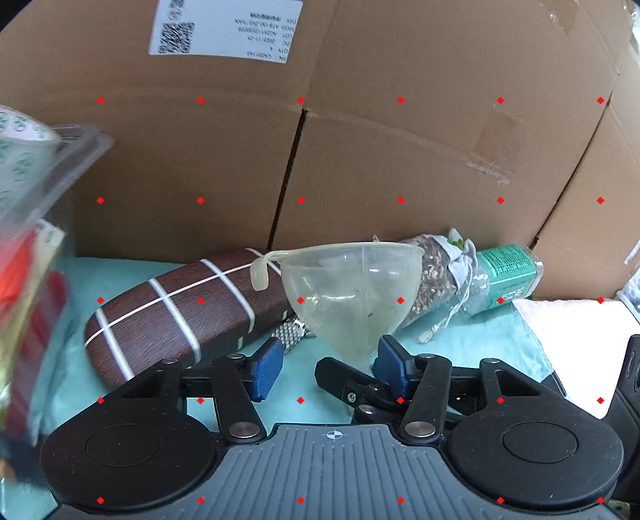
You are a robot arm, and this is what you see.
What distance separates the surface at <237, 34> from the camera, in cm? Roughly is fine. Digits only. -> 12
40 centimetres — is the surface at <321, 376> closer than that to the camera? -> Yes.
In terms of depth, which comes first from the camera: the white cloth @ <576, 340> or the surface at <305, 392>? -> surface at <305, 392>
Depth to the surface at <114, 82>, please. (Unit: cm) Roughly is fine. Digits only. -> 11
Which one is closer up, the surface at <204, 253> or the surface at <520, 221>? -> surface at <204, 253>
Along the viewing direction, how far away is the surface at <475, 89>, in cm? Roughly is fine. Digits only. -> 17
